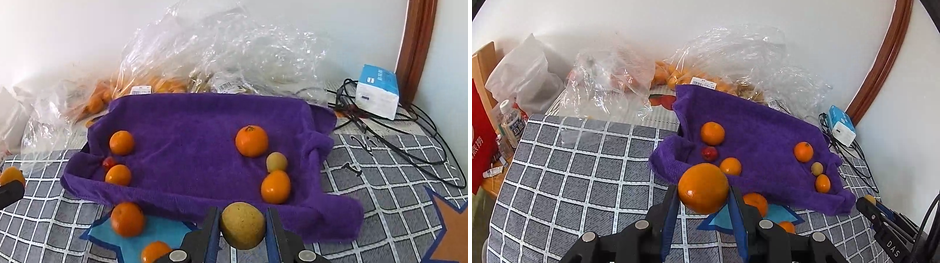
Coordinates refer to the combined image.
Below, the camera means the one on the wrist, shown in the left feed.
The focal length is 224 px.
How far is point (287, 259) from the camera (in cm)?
7.6
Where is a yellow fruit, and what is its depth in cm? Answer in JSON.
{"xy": [242, 224], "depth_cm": 10.4}
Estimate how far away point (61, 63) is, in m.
0.414
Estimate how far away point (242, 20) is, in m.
0.382
